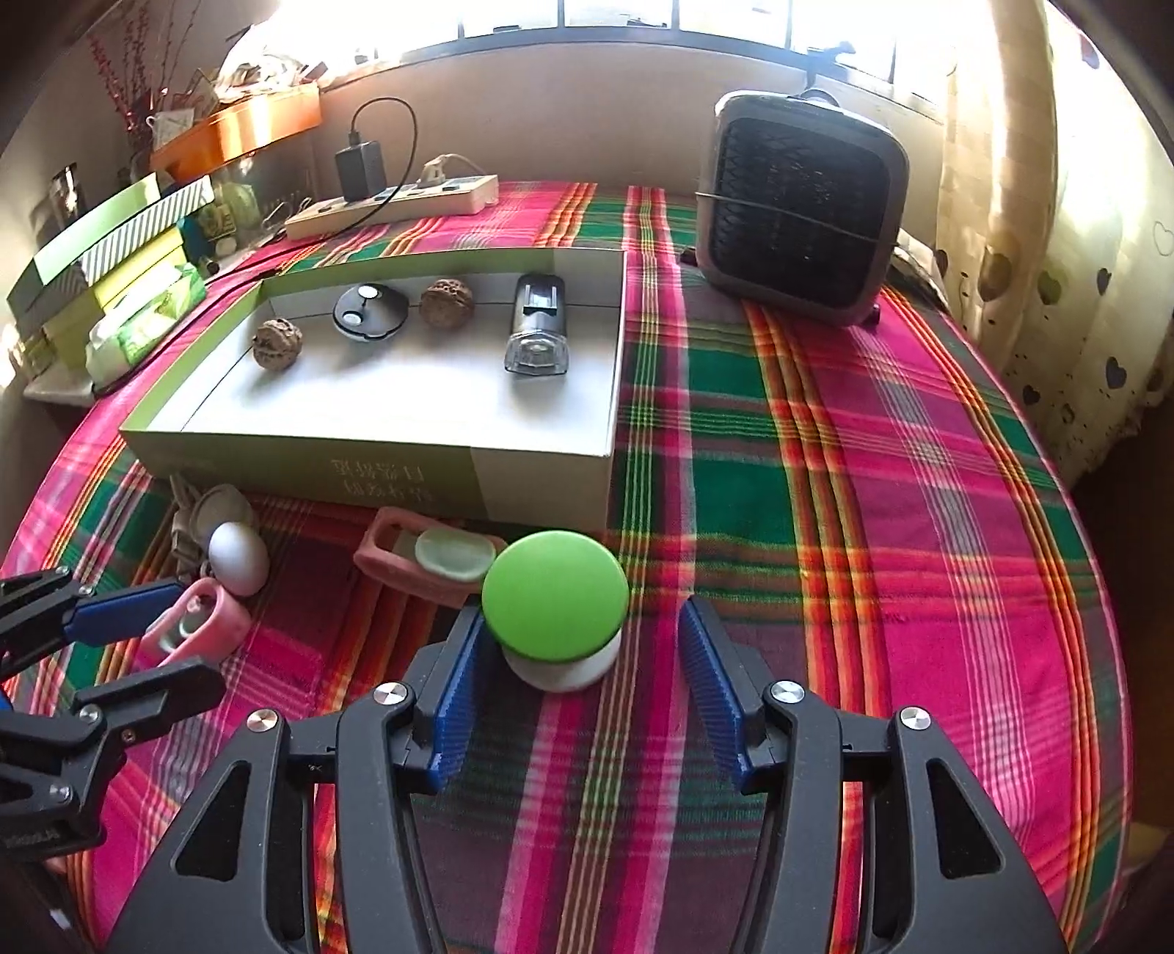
**Tell me the distance from the viewpoint to the shallow green box.
1. 12.3 cm
2. 17.5 cm**
1

**From the camera's point of view, is the black charger or the round black gadget farther away?
1. the black charger
2. the round black gadget**
1

**Looking at the black bike light, how wide is it?
1. 1.2 cm
2. 2.4 cm**
2

**Estimate how far from the lens the pink case is.
1. 25.0 cm
2. 52.4 cm
3. 11.9 cm
4. 5.7 cm**
3

**Work out how far the grey fan heater is from the camera's viewpoint.
1. 86.7 cm
2. 18.2 cm
3. 39.8 cm
4. 8.4 cm**
2

